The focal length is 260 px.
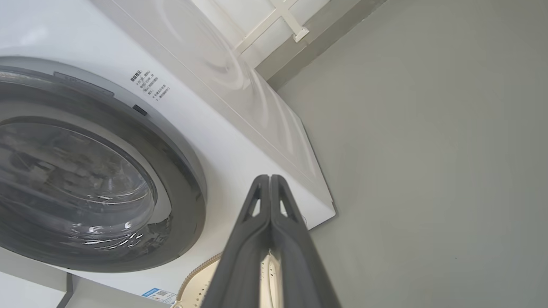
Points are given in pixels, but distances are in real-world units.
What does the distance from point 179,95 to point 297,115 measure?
2.232ft

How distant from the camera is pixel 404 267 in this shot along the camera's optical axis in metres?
0.470

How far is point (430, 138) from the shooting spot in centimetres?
59.2

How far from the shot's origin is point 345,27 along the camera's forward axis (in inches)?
44.15

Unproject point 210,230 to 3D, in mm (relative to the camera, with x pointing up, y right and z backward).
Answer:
(-172, -144, -572)

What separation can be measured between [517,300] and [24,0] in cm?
74.2

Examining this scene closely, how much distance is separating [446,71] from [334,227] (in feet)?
1.592

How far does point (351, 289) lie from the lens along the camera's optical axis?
50.5 centimetres

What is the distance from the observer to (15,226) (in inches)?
19.03

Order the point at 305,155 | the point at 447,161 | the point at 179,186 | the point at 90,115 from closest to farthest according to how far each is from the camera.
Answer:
1. the point at 90,115
2. the point at 179,186
3. the point at 447,161
4. the point at 305,155

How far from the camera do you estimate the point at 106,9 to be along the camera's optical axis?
31.1 cm

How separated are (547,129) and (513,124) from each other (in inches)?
2.01

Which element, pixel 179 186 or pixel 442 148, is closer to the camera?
pixel 179 186

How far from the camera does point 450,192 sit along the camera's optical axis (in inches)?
19.60

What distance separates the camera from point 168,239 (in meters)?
0.510

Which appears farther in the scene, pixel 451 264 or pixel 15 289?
pixel 15 289

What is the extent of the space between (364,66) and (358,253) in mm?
653

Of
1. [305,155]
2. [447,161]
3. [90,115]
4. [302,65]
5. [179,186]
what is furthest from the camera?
[302,65]

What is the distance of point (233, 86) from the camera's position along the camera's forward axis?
53.8cm

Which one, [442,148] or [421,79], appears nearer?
[442,148]

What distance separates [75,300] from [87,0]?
1.845 metres

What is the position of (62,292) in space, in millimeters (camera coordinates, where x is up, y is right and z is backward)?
(-862, -1311, -1479)

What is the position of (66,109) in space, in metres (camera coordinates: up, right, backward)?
(0.060, -0.279, -0.331)
